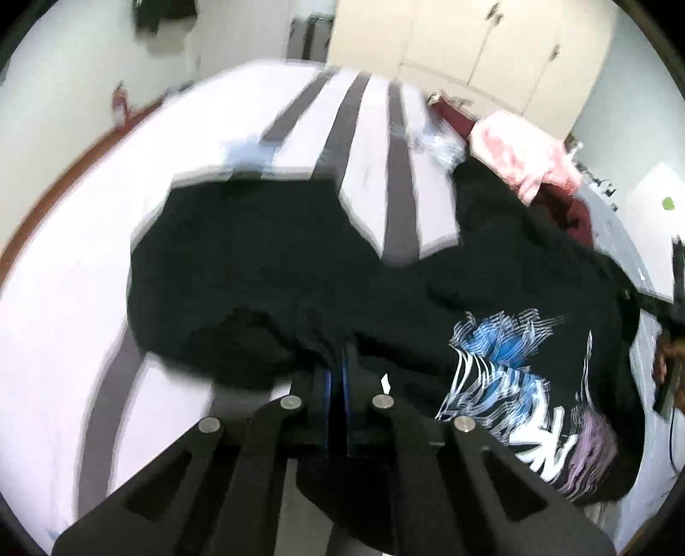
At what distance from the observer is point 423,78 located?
3.508 feet

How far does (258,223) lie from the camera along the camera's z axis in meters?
0.217

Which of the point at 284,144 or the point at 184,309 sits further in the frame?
the point at 284,144

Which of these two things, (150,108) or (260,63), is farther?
(150,108)

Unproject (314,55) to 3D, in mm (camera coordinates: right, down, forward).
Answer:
(-121, -1338, 1129)

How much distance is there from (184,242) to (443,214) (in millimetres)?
297

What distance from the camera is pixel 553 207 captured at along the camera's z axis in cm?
35.3

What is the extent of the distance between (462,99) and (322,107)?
120.6cm

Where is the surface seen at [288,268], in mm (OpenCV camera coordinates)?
(-35, -9, 195)

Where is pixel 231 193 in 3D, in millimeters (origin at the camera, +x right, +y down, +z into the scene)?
(-100, -83, 230)

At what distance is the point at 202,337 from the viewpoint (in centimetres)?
15.3

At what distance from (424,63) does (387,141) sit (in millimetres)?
1170

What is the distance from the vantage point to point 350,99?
506 mm

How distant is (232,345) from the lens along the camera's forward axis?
0.155 m

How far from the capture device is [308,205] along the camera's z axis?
238 mm

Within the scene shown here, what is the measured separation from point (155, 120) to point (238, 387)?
0.566 metres

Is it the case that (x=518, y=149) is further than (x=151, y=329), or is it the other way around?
(x=518, y=149)

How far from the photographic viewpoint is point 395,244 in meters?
0.266

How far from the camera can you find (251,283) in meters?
0.183

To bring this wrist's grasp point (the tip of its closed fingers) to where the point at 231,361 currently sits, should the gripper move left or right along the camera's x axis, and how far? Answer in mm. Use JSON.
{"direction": "left", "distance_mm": 66}

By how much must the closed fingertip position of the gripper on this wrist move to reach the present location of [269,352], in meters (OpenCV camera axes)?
(-0.041, 0.010, 0.024)

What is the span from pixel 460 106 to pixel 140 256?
1.638m

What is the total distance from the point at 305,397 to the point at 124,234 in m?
0.284

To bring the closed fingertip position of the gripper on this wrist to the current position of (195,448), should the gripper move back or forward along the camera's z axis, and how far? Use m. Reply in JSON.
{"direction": "back", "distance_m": 0.079}

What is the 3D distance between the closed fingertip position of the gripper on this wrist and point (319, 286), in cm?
6.6

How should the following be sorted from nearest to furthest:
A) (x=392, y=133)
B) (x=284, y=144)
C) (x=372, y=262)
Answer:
(x=372, y=262) → (x=284, y=144) → (x=392, y=133)

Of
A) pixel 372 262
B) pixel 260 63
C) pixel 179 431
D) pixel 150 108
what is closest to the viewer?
pixel 179 431
